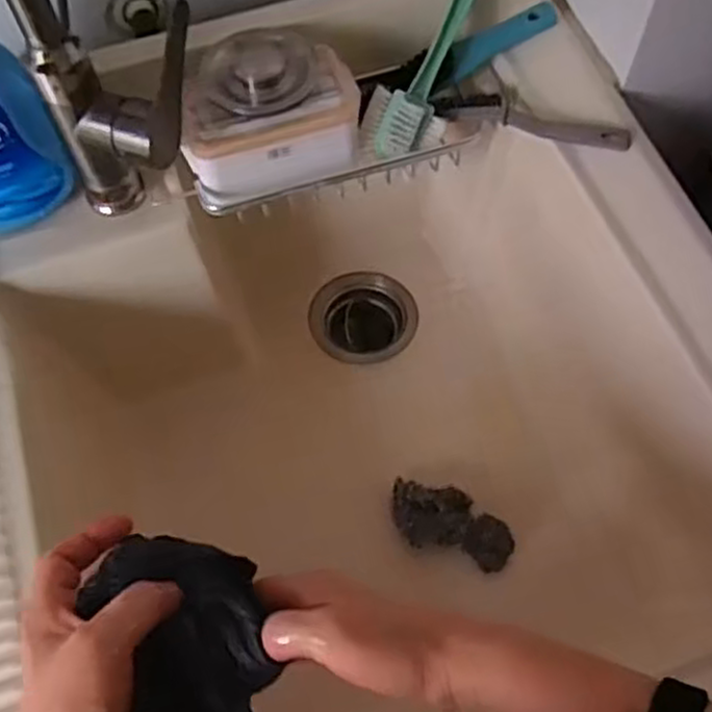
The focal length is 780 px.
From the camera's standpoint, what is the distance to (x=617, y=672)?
1.106ft

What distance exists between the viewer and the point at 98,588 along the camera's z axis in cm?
36.9

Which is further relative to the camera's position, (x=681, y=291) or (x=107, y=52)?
(x=107, y=52)

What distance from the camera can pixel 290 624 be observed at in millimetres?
353

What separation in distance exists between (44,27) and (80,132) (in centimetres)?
7.1

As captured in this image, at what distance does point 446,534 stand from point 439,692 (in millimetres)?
306

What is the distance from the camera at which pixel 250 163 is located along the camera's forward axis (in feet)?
1.953

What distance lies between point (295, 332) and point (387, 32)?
287mm

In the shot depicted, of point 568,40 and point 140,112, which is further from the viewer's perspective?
point 568,40

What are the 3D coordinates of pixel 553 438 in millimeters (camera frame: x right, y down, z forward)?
(180, 76, 697)

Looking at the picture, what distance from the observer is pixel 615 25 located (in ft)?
1.962

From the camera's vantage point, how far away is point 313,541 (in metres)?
0.688

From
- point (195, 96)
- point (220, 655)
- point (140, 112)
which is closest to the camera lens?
point (220, 655)

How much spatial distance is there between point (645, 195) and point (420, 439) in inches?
11.41

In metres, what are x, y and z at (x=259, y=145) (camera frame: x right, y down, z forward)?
(-0.070, -0.154, 0.590)

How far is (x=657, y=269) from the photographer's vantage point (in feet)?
1.785

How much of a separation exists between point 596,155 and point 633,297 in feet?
0.375

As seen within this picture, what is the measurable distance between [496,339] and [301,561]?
0.275 metres

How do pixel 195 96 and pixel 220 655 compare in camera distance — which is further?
pixel 195 96

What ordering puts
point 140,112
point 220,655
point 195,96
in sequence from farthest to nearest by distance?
point 195,96 → point 140,112 → point 220,655

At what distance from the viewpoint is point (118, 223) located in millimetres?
614

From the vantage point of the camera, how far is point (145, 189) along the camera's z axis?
1.999ft

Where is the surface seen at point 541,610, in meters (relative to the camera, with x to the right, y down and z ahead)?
(0.158, 0.216, 0.638)
